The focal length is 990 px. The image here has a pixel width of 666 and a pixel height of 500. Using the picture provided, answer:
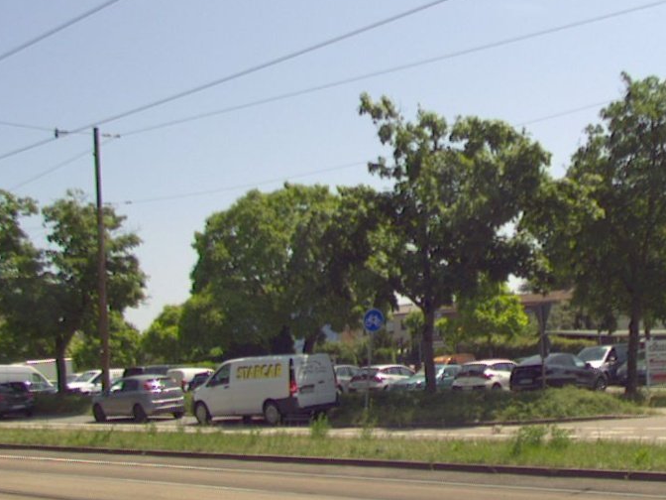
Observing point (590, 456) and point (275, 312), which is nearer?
point (590, 456)

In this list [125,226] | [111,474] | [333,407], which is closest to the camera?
[111,474]

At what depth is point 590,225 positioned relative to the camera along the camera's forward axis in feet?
88.2

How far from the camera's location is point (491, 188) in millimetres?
25950

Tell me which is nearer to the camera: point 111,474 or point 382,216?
point 111,474

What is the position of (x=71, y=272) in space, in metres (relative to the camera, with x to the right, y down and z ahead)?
(-10.46, 0.93, 40.68)

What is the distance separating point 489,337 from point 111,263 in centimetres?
2267

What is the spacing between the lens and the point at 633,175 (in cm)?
3110

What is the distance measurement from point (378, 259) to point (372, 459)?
1776 cm

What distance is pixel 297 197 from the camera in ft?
222

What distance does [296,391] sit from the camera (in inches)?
1064

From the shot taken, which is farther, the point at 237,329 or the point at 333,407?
the point at 237,329

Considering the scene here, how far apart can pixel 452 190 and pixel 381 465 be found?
1580cm

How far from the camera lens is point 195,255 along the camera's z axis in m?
70.5

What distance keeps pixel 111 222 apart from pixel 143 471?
28.3m

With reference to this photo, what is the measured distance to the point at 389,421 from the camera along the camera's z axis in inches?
991

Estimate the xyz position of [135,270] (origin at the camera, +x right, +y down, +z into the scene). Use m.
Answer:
(-7.88, 0.85, 40.47)

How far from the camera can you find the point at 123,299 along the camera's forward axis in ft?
133

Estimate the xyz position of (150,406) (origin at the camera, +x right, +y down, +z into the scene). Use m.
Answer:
(-5.91, 4.93, 32.06)

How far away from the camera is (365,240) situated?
29724mm

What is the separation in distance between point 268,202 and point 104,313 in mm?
29823

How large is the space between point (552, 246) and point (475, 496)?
66.7 ft

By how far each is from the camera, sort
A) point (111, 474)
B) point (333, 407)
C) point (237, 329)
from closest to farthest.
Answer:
point (111, 474)
point (333, 407)
point (237, 329)
